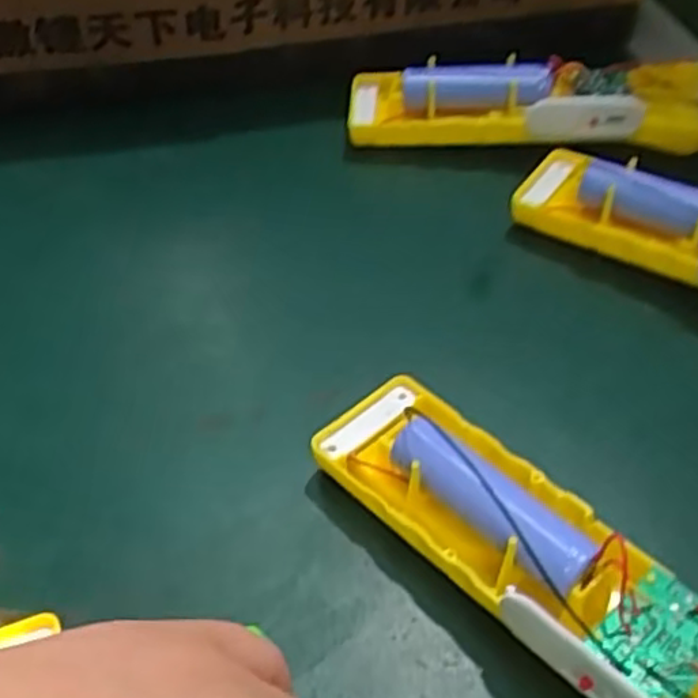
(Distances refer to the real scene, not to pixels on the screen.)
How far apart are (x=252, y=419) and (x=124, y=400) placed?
0.05 metres

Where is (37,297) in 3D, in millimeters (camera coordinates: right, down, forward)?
(-123, -20, 342)

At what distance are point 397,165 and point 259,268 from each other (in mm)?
90

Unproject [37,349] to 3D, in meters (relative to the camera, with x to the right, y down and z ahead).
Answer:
(-0.116, 0.000, 0.323)

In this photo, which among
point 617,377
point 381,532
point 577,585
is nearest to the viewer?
point 577,585

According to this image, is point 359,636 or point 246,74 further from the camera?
point 246,74

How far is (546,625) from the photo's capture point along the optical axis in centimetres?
21.7

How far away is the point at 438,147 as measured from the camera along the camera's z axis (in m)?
0.39

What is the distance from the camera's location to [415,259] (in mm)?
347

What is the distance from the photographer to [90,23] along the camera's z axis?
38.4 cm

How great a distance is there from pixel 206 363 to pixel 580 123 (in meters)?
0.19

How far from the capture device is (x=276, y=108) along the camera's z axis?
0.41 m

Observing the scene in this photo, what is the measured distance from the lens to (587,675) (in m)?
0.21

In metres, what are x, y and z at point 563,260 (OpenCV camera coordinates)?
(0.085, -0.035, 0.344)

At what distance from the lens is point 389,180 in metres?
0.38

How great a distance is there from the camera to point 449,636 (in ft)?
0.81

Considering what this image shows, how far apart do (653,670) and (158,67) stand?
0.33 meters

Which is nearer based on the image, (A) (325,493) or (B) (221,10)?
(A) (325,493)

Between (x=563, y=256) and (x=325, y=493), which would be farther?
(x=563, y=256)

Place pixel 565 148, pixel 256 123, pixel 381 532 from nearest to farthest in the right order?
pixel 381 532, pixel 565 148, pixel 256 123

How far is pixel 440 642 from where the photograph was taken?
24.4cm

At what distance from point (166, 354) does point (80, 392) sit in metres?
0.03

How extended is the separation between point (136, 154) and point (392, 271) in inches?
5.42
